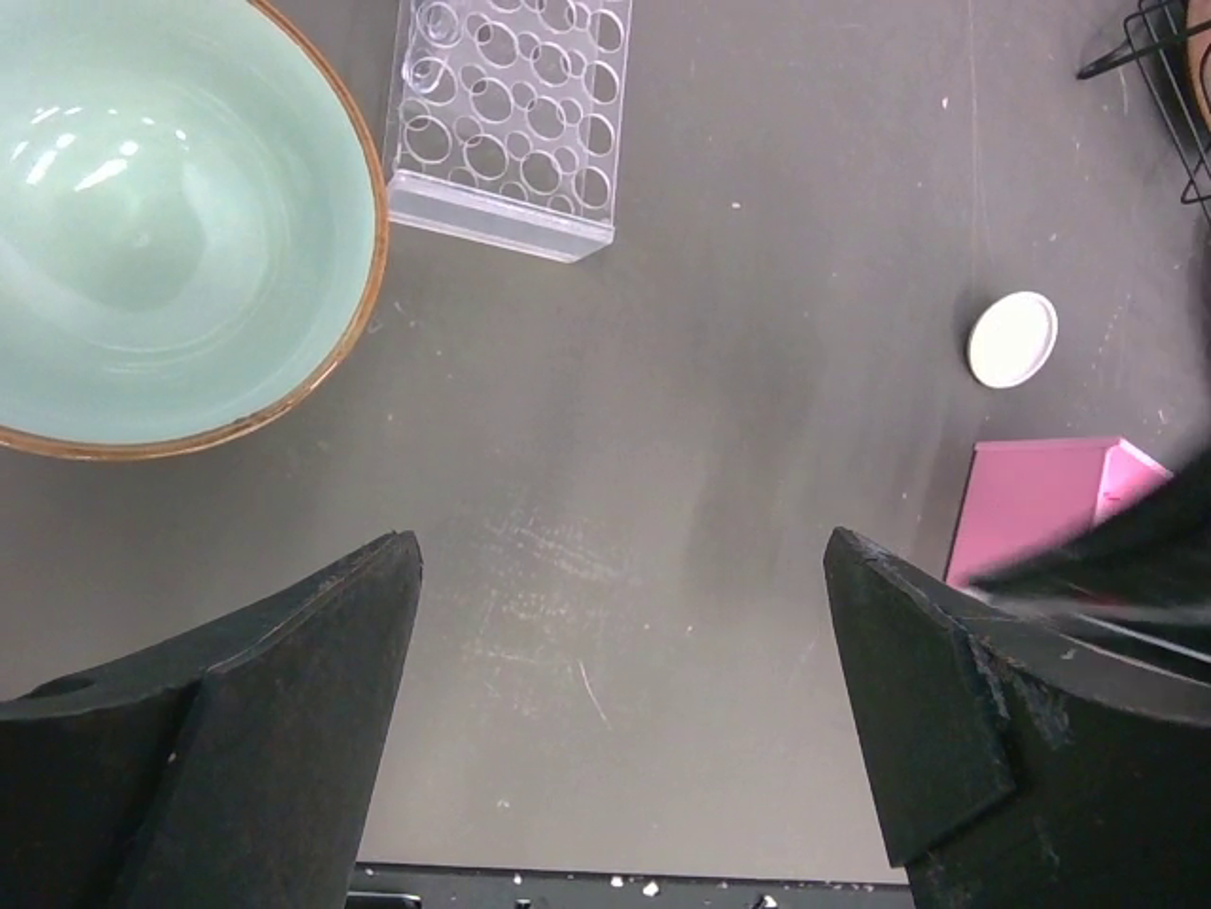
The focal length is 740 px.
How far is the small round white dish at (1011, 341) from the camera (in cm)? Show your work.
Physical size: about 5.4 cm
Opposite edges: (975, 377), (1049, 304)
Size in pixels = sqrt((1049 - 975)^2 + (377 - 304)^2) = 104 px
Depth = focal length * physical size / size in pixels = 740 * 5.4 / 104 = 38.4 cm
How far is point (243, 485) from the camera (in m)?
0.23
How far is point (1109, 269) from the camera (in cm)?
46.8
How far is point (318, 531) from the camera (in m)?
0.24
